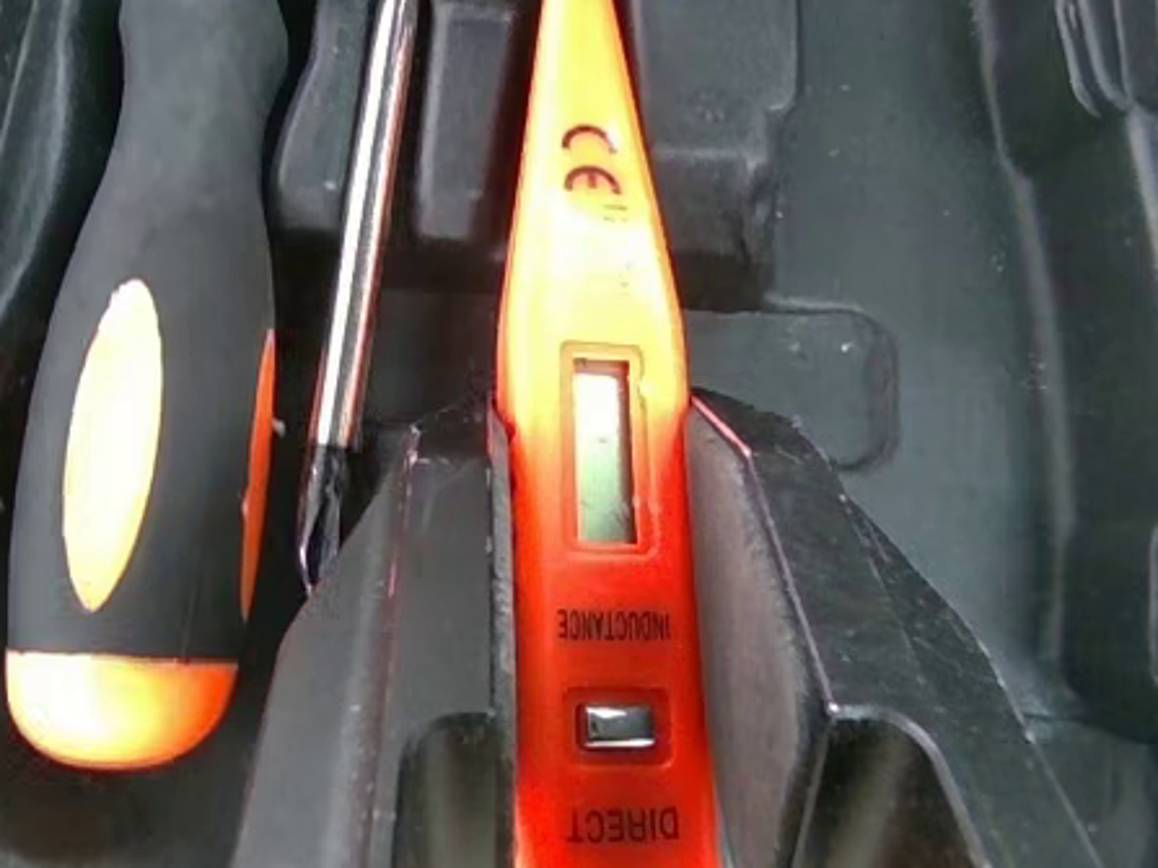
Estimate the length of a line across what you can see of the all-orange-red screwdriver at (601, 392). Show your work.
Real size ≈ 1.7 cm
Edges: (498, 395), (687, 390)
Size in pixels = √((687 - 498)² + (395 - 390)²) = 189 px
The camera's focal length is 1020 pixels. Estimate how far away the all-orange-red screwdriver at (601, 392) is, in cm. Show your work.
Depth = focal length · real size / size in pixels = 1020 · 1.7 / 189 = 9.2 cm
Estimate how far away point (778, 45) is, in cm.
11.0
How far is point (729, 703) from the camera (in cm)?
7.5
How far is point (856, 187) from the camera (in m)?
0.123
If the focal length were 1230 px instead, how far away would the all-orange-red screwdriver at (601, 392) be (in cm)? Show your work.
Depth = focal length · real size / size in pixels = 1230 · 1.7 / 189 = 11.1 cm
